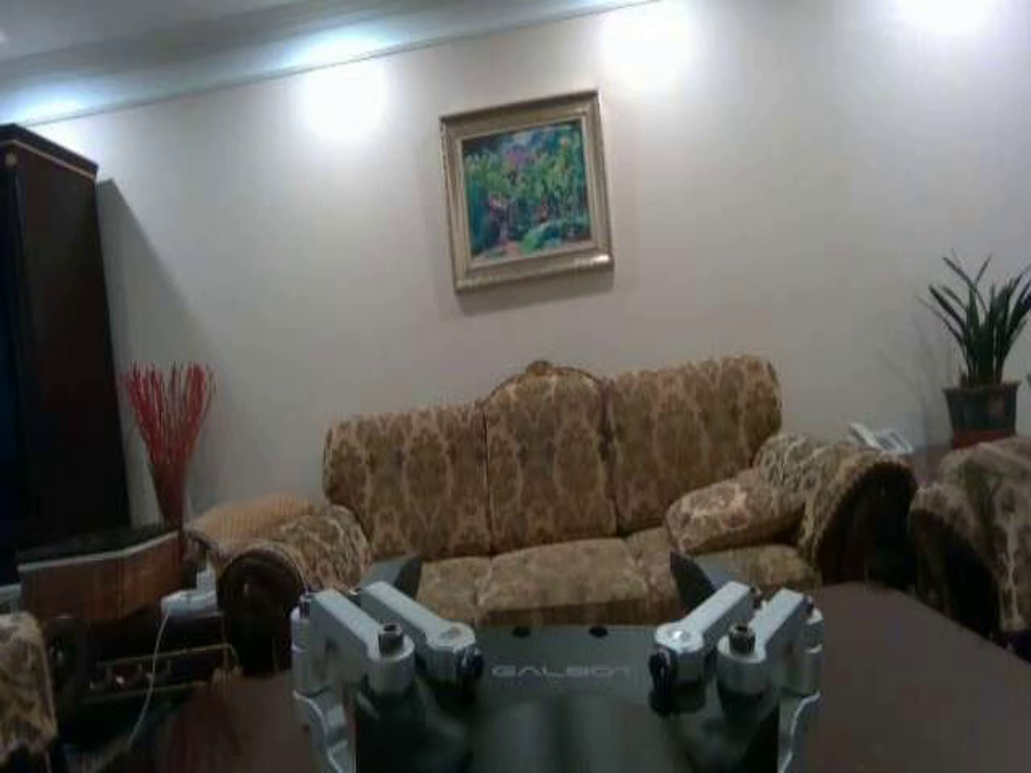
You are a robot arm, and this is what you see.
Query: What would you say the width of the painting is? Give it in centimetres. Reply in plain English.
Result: About 79 centimeters across.
